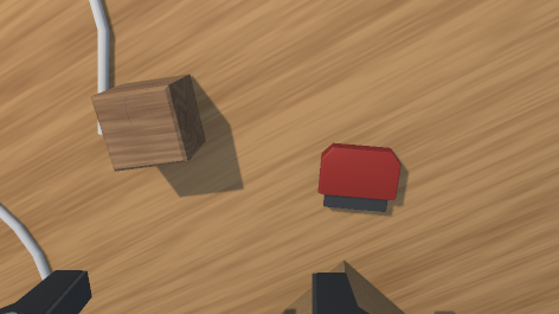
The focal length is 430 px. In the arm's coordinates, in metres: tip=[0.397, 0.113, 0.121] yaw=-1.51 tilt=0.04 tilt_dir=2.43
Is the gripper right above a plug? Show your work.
Plug: pixel (358, 177)
Going straight down, the gripper lands at: (252, 165)
Error right in the image ≈ 0.056 m
Error up in the image ≈ -0.001 m
Image right, in the arm's axes = (cos(yaw), sin(yaw)) = (cos(-1.51), sin(-1.51)) = (0.061, -0.998)
Image up, in the arm's axes = (-sin(yaw), cos(yaw)) = (0.998, 0.061)
Move = error right × image right + error up × image up = 0.056 × (0.061, -0.998) + (-0.001) × (0.998, 0.061) = (0.002, -0.056) m
Goal = tip + move = (0.397, 0.113) + (0.002, -0.056) = (0.399, 0.057) m
Length of the move = √(0.002² + (-0.056)²) = 0.056 m
Lined up (within 0.02 m)? 0.056 ≥ 0.02, so no
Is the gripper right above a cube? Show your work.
Cube: pixel (149, 122)
Going straight down, the gripper lands at: (252, 165)
Error right in the image ≈ -0.039 m
Error up in the image ≈ 0.032 m
Image right, in the arm's axes = (cos(yaw), sin(yaw)) = (cos(-1.51), sin(-1.51)) = (0.061, -0.998)
Image up, in the arm's axes = (-sin(yaw), cos(yaw)) = (0.998, 0.061)
Move = error right × image right + error up × image up = -0.039 × (0.061, -0.998) + 0.032 × (0.998, 0.061) = (0.030, 0.041) m
Goal = tip + move = (0.397, 0.113) + (0.030, 0.041) = (0.427, 0.154) m
Length of the move = √(0.030² + 0.041²) = 0.051 m
Lined up (within 0.02 m)? 0.051 ≥ 0.02, so no
